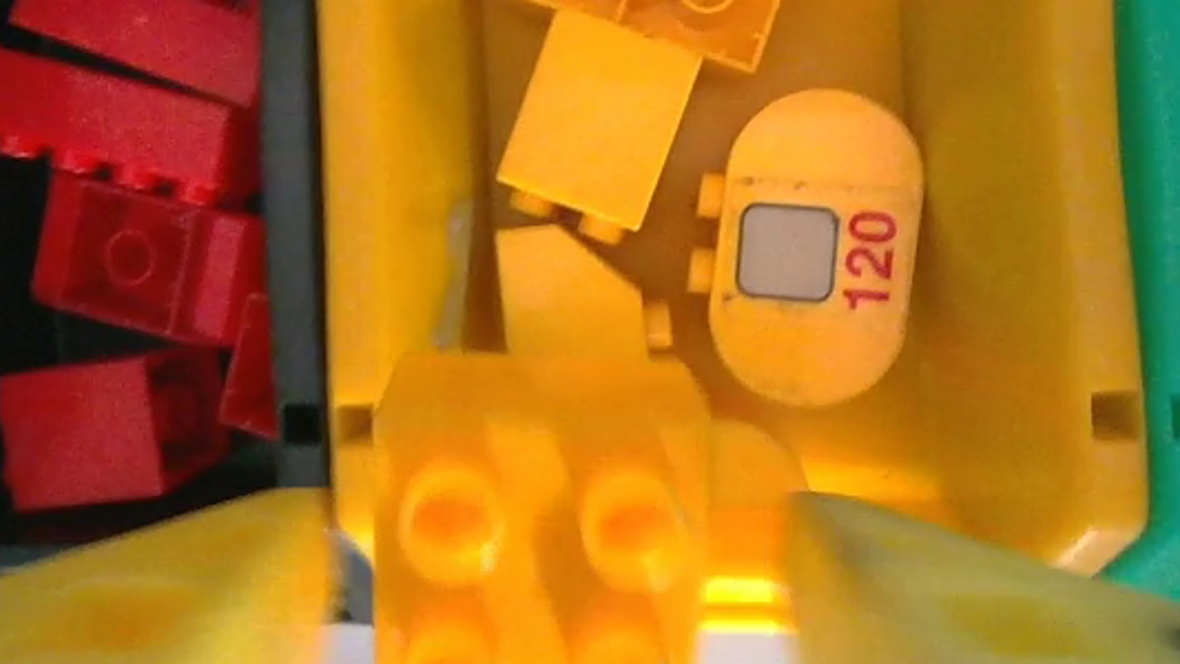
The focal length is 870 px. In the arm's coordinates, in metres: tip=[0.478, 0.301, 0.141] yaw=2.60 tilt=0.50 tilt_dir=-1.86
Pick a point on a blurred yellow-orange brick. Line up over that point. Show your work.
Blurred yellow-orange brick: at (541, 576)
Where the gripper would land: (559, 532)
Error right in the image ≈ -0.001 m
Error up in the image ≈ -0.003 m
Image right, in the arm's axes = (cos(yaw), sin(yaw)) = (cos(2.60), sin(2.60)) = (-0.857, 0.516)
Image up, in the arm's axes = (-sin(yaw), cos(yaw)) = (-0.516, -0.857)
Move = error right * image right + error up * image up = -0.001 * (-0.857, 0.516) + (-0.003) * (-0.516, -0.857) = (0.002, 0.002) m
Target = tip + move = (0.478, 0.301) + (0.002, 0.002) = (0.480, 0.303) m
Distance to move = sqrt(0.002^2 + 0.002^2) = 0.003 m
Lined up already (within 0.02 m)? 0.003 < 0.02, so yes
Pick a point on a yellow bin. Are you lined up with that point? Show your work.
Yellow bin: at (364, 136)
Where the gripper would land: (559, 532)
Error right in the image ≈ -0.037 m
Error up in the image ≈ 0.048 m
Image right, in the arm's axes = (cos(yaw), sin(yaw)) = (cos(2.60), sin(2.60)) = (-0.857, 0.516)
Image up, in the arm's axes = (-sin(yaw), cos(yaw)) = (-0.516, -0.857)
Move = error right * image right + error up * image up = -0.037 * (-0.857, 0.516) + 0.048 * (-0.516, -0.857) = (0.007, -0.060) m
Target = tip + move = (0.478, 0.301) + (0.007, -0.060) = (0.485, 0.241) m
Distance to move = sqrt(0.007^2 + (-0.060)^2) = 0.060 m
Lined up (within 0.02 m)? 0.060 >= 0.02, so no
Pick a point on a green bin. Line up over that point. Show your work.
Green bin: at (1150, 136)
Where the gripper would land: (559, 532)
Error right in the image ≈ 0.079 m
Error up in the image ≈ 0.047 m
Image right, in the arm's axes = (cos(yaw), sin(yaw)) = (cos(2.60), sin(2.60)) = (-0.857, 0.516)
Image up, in the arm's axes = (-sin(yaw), cos(yaw)) = (-0.516, -0.857)
Move = error right * image right + error up * image up = 0.079 * (-0.857, 0.516) + 0.047 * (-0.516, -0.857) = (-0.092, 0.000) m
Target = tip + move = (0.478, 0.301) + (-0.092, 0.000) = (0.386, 0.301) m
Distance to move = sqrt((-0.092)^2 + 0.000^2) = 0.092 m
Lined up already (within 0.02 m)? 0.092 >= 0.02, so no
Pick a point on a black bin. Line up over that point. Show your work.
Black bin: at (282, 23)
Where the gripper would land: (559, 532)
Error right in the image ≈ -0.052 m
Error up in the image ≈ 0.067 m
Image right, in the arm's axes = (cos(yaw), sin(yaw)) = (cos(2.60), sin(2.60)) = (-0.857, 0.516)
Image up, in the arm's axes = (-sin(yaw), cos(yaw)) = (-0.516, -0.857)
Move = error right * image right + error up * image up = -0.052 * (-0.857, 0.516) + 0.067 * (-0.516, -0.857) = (0.010, -0.084) m
Target = tip + move = (0.478, 0.301) + (0.010, -0.084) = (0.488, 0.217) m
Distance to move = sqrt(0.010^2 + (-0.084)^2) = 0.085 m
Lined up already (within 0.02 m)? 0.085 >= 0.02, so no
